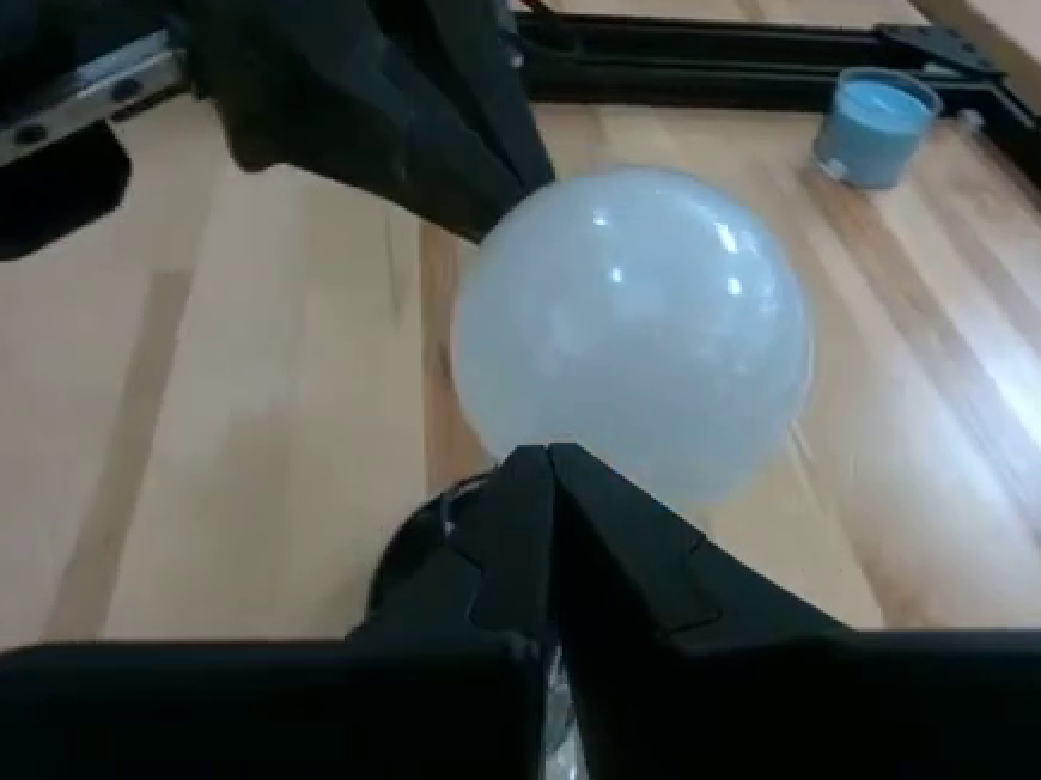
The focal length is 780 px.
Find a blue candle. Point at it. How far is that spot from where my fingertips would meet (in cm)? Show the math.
Where the fingertips would meet: at (568, 476), depth: about 10.9 cm
Blue candle: at (884, 113), depth: about 38.6 cm
Ahead = object depth - fingertip depth = 38.6 - 10.9 = 27.7 cm
Right of the fingertips: about 18.4 cm
Down from the fingertips: about -13.3 cm
Total distance = sqrt(ahead^2 + right^2 + down^2) = sqrt(27.7^2 + 18.4^2 + (-13.3)^2) = 35.8 cm
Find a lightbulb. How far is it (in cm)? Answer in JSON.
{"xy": [632, 326], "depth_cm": 12.2}
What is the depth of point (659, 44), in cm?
46.3
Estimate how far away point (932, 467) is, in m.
0.279
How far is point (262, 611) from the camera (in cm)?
22.4
